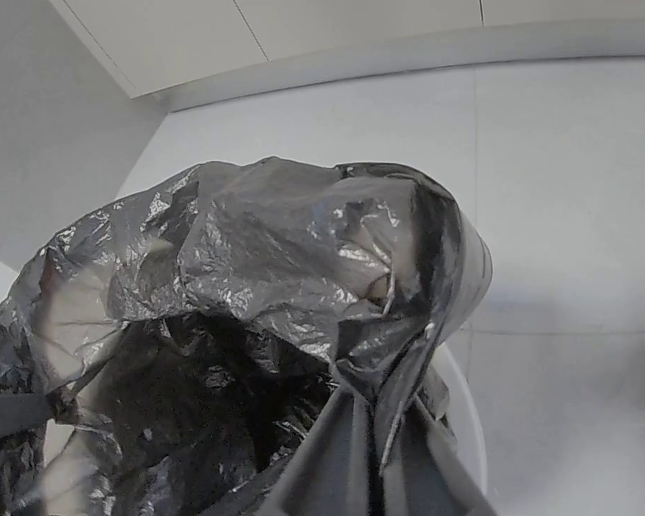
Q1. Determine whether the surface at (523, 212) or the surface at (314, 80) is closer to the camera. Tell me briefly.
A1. The surface at (523, 212).

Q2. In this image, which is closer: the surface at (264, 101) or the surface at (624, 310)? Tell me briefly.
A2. The surface at (624, 310) is closer to the camera.

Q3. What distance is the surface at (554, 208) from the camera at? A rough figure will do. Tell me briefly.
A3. I'd estimate 38 centimetres.

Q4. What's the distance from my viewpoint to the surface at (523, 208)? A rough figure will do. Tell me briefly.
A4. The depth is 40 centimetres.

